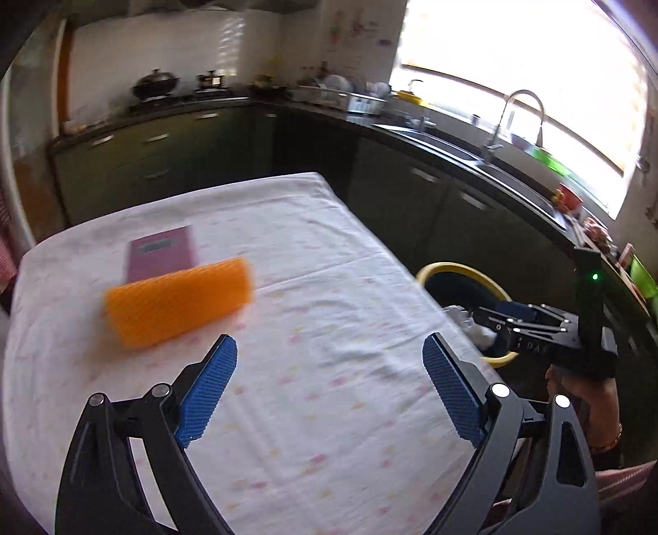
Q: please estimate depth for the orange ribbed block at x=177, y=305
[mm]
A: Around 186 mm.
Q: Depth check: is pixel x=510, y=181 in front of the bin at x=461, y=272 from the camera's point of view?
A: no
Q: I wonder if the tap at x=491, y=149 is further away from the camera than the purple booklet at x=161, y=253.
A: yes
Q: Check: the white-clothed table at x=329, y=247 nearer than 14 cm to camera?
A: no
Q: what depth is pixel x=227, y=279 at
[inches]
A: About 8 in from the camera.
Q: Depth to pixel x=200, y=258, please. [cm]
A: Approximately 29 cm.
